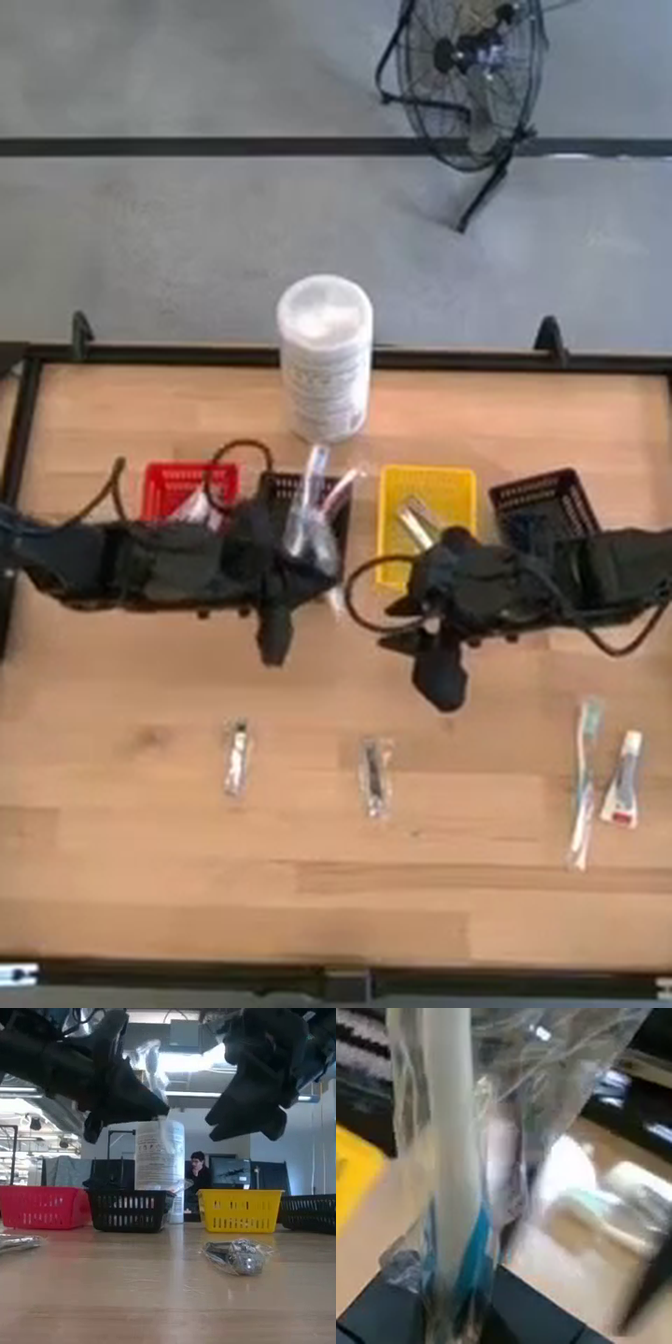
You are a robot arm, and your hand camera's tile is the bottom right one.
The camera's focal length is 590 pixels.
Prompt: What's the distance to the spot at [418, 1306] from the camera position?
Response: 8.1 centimeters.

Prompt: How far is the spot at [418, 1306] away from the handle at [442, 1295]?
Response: 1.3 centimeters.

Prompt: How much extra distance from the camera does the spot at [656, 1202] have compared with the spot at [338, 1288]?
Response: 19.3 centimeters.

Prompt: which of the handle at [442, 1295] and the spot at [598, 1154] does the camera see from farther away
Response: The spot at [598, 1154].

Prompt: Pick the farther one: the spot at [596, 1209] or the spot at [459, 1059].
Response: The spot at [596, 1209].

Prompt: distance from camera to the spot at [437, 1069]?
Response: 8.5 centimeters.

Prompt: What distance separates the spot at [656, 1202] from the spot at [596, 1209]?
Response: 5.4 centimeters.

